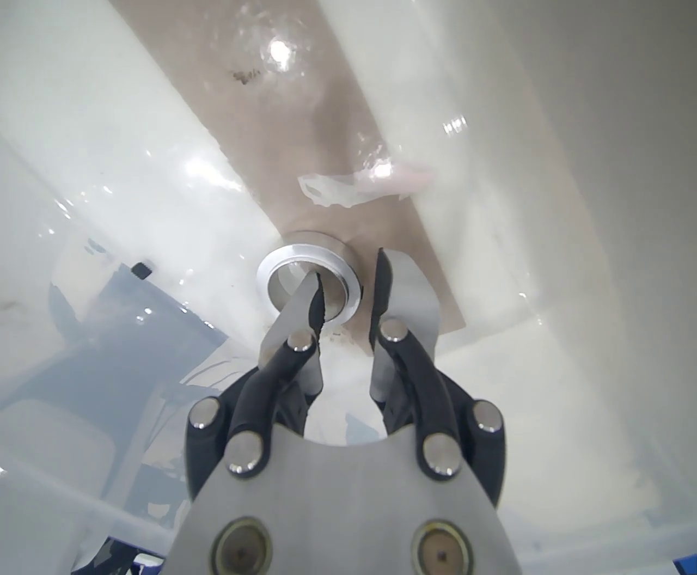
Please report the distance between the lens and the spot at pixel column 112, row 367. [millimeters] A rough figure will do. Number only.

174

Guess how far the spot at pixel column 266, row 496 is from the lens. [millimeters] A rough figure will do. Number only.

51

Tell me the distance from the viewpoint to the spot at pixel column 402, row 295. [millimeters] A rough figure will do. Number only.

99

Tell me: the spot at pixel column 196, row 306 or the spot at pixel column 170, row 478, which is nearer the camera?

spot at pixel column 196, row 306

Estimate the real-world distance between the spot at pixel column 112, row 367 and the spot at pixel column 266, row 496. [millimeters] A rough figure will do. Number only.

195

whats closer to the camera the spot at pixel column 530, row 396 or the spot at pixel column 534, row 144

spot at pixel column 534, row 144

